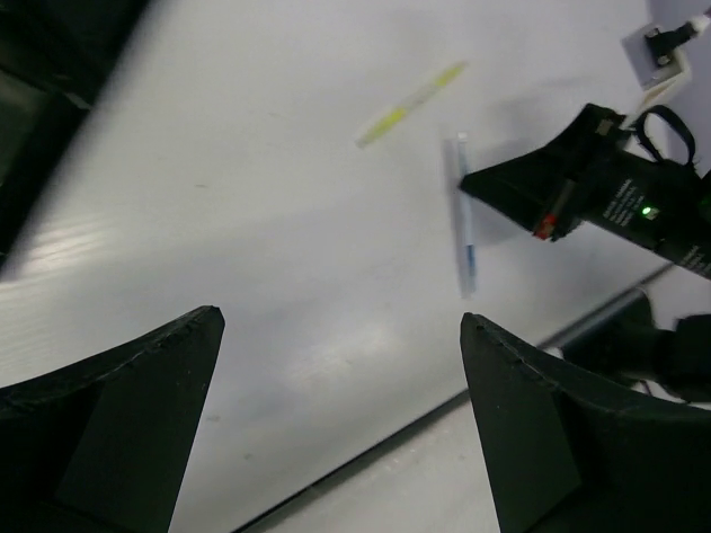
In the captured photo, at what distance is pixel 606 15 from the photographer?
56.3 centimetres

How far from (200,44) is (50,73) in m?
0.109

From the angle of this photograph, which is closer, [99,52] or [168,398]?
[168,398]

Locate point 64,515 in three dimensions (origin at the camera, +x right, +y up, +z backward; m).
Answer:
(-0.050, -0.043, -0.075)

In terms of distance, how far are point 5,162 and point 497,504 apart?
0.835 ft

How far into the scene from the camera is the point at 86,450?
0.257 ft

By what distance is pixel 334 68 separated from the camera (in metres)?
0.356

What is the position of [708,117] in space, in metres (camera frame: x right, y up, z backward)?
(0.506, 0.214, -0.630)

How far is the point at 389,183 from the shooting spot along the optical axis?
1.257 ft

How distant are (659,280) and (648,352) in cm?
19.0

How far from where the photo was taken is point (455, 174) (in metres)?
0.424

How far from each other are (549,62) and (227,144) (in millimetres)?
391

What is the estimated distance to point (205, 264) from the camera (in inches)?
11.92

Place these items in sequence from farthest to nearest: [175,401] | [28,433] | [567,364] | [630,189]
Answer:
[630,189]
[175,401]
[567,364]
[28,433]

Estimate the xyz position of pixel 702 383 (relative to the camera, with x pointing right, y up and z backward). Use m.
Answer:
(0.341, -0.115, -0.429)

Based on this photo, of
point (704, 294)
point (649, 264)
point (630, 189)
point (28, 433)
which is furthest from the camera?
point (704, 294)

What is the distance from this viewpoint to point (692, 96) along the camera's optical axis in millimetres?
634

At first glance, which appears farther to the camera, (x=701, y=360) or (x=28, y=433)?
(x=701, y=360)

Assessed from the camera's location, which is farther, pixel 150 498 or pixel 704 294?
pixel 704 294

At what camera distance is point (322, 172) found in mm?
350

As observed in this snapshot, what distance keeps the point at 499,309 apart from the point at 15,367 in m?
0.399

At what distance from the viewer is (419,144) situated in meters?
0.401

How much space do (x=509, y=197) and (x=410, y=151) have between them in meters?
0.096
